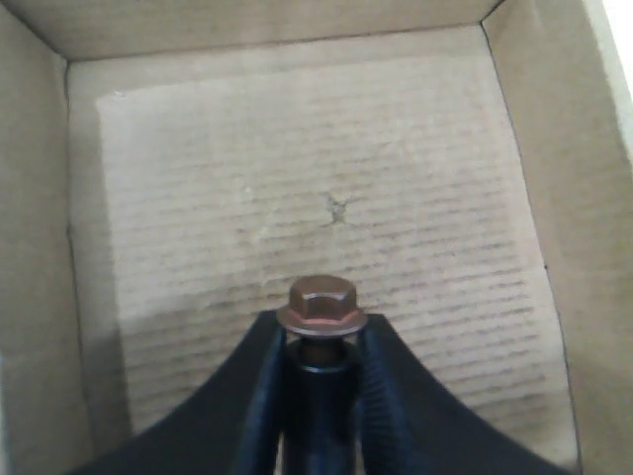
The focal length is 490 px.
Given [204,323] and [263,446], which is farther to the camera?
[204,323]

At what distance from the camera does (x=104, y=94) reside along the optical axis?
148 mm

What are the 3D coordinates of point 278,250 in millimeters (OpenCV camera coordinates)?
(-12, 10, 147)

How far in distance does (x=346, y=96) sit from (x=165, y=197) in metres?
0.07

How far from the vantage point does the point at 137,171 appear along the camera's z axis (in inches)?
5.72

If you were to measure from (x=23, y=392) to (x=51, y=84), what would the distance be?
8.3cm

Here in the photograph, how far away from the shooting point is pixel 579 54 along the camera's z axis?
5.31 inches

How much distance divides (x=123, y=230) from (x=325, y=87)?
0.250 feet

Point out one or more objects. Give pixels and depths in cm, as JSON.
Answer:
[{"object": "box", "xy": [41, 257], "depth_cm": 11.9}]

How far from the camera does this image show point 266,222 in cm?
14.8

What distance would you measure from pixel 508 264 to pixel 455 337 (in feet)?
0.10

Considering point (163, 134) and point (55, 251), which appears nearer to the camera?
point (55, 251)

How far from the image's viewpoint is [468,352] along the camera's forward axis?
15.0 cm

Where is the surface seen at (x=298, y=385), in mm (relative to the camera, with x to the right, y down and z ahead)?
(-4, 35, 101)

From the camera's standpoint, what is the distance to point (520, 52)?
155 mm

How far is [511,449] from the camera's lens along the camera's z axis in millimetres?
65

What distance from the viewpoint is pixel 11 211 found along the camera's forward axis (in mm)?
110

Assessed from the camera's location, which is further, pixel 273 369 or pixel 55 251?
pixel 55 251
